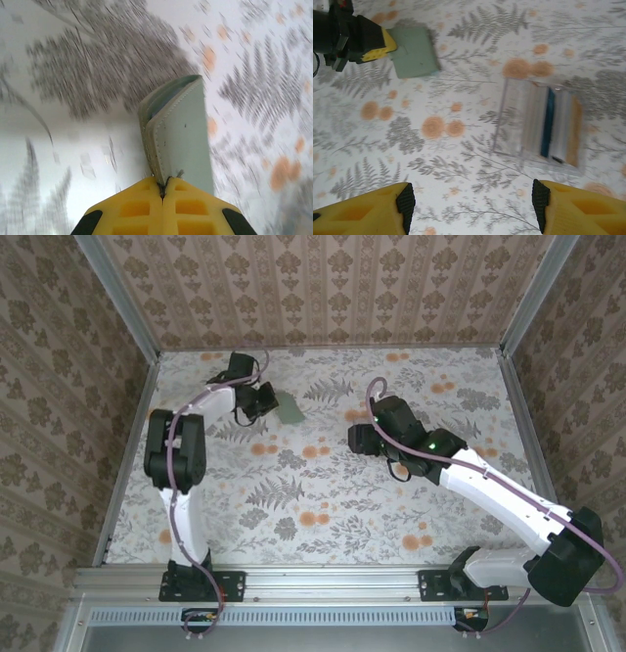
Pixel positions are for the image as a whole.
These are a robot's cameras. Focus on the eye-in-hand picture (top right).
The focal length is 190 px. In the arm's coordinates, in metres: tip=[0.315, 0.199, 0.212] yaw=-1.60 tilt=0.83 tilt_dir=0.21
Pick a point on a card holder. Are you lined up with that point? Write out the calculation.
Card holder: at (413, 51)
Going straight down, the gripper lands at: (507, 188)
Gap right in the picture ≈ -0.147 m
Gap up in the picture ≈ 0.237 m
Picture right, in the arm's axes = (cos(yaw), sin(yaw)) = (cos(-1.60), sin(-1.60)) = (-0.029, -1.000)
Picture up, in the arm's axes = (-sin(yaw), cos(yaw)) = (1.000, -0.029)
Move = gap right × picture right + gap up × picture up = -0.147 × (-0.029, -1.000) + 0.237 × (1.000, -0.029) = (0.241, 0.140) m
Goal = tip + move = (0.315, 0.199) + (0.241, 0.140) = (0.556, 0.339) m
Length of the move = √(0.241² + 0.140²) = 0.279 m
Lined up (within 0.02 m)? 0.279 ≥ 0.02, so no
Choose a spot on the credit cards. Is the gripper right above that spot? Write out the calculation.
Credit cards: at (550, 125)
Going straight down, the gripper lands at: (507, 188)
Gap right in the picture ≈ 0.061 m
Gap up in the picture ≈ 0.069 m
Picture right, in the arm's axes = (cos(yaw), sin(yaw)) = (cos(-1.60), sin(-1.60)) = (-0.029, -1.000)
Picture up, in the arm's axes = (-sin(yaw), cos(yaw)) = (1.000, -0.029)
Move = gap right × picture right + gap up × picture up = 0.061 × (-0.029, -1.000) + 0.069 × (1.000, -0.029) = (0.067, -0.063) m
Goal = tip + move = (0.315, 0.199) + (0.067, -0.063) = (0.382, 0.136) m
Length of the move = √(0.067² + (-0.063)²) = 0.092 m
Lined up (within 0.02 m)? 0.092 ≥ 0.02, so no
